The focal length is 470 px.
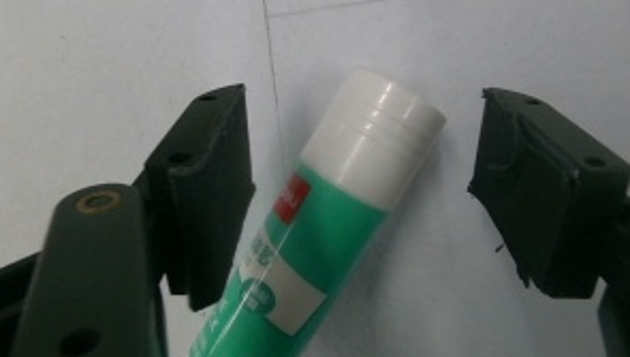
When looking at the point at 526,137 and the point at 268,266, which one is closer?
the point at 526,137

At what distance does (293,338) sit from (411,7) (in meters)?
0.087

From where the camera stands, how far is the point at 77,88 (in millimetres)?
132

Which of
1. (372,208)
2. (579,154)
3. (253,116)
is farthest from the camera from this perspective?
(253,116)

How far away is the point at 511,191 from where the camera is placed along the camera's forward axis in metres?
0.091

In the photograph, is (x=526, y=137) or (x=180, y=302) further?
(x=180, y=302)

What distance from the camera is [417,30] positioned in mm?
117

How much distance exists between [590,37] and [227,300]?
0.110 meters

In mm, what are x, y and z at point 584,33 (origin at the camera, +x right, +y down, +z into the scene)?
(66, -36, 110)

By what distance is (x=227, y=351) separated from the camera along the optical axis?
111 millimetres

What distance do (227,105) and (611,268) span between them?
76 millimetres

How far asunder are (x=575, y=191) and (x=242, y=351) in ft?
0.262

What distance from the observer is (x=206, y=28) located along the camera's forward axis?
0.125 meters

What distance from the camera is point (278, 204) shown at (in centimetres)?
11.1

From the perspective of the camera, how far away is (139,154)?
13.1cm

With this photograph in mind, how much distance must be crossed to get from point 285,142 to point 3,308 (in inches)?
2.83

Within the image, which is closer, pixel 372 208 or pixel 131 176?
pixel 372 208

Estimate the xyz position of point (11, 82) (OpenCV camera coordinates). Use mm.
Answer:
(-87, -28, 135)

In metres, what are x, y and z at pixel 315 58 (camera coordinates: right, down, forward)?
(0.000, -0.031, 0.121)

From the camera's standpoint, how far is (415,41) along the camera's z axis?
117mm

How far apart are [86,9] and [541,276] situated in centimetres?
13.2

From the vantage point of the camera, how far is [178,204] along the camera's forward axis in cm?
7.6

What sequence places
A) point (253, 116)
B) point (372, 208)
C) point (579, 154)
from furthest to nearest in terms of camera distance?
1. point (253, 116)
2. point (372, 208)
3. point (579, 154)
